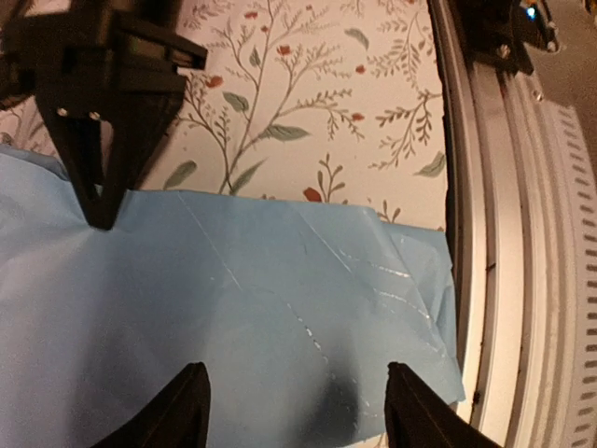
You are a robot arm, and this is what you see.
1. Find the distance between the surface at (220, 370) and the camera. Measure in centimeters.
12.7
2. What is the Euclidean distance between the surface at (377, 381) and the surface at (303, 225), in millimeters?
76
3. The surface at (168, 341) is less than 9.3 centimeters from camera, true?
no
